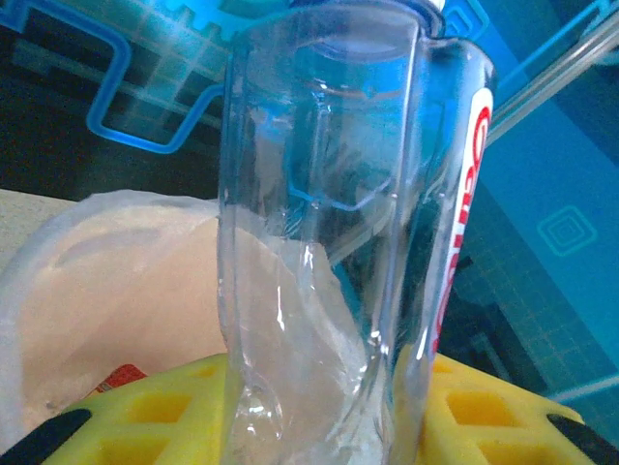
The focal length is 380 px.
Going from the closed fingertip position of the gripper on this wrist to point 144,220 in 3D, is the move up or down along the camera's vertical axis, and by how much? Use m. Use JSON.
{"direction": "up", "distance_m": 0.044}

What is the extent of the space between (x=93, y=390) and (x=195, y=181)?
35.7 cm

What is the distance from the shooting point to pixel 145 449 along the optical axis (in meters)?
0.058

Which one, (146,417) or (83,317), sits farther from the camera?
(83,317)

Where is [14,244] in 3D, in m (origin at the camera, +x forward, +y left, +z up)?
(0.500, 0.396, -0.017)

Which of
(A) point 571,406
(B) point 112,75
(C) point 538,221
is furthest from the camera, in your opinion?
(C) point 538,221

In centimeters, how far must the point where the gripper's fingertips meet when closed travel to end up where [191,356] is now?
39.0

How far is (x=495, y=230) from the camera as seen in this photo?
774 mm

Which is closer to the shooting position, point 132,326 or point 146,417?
point 146,417

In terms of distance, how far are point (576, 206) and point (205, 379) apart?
2.595 ft

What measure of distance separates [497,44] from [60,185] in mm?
738

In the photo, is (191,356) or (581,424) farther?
(191,356)

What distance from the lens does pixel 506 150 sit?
779mm

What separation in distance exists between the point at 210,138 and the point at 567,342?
0.707m

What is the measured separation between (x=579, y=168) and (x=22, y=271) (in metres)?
0.822

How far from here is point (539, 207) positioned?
2.367 feet

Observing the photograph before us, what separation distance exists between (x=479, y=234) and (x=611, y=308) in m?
0.257

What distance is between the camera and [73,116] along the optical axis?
0.485m

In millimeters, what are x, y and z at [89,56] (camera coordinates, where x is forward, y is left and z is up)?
(433, 256, 204)

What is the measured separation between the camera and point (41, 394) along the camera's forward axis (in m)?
0.410

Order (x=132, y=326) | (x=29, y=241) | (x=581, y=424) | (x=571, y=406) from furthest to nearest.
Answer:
(x=571, y=406) > (x=132, y=326) > (x=29, y=241) > (x=581, y=424)

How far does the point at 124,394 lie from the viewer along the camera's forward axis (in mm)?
68

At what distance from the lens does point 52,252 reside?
271mm

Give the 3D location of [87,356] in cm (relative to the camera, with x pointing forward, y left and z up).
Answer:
(42.3, 25.2, -14.1)

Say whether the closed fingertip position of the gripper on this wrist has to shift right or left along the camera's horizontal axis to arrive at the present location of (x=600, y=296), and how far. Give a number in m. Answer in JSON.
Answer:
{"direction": "right", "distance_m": 0.496}

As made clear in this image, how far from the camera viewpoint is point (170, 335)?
1.410 ft

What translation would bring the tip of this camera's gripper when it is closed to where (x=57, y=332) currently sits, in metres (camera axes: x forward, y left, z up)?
(0.255, 0.237, -0.060)
